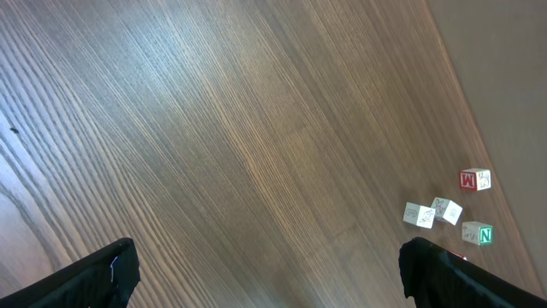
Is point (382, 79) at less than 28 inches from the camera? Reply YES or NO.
YES

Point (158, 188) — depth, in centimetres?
33.0 centimetres

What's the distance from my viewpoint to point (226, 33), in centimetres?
35.2 centimetres

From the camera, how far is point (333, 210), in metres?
0.399 metres

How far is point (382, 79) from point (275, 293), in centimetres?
34.5 centimetres

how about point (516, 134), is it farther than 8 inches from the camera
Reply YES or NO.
YES

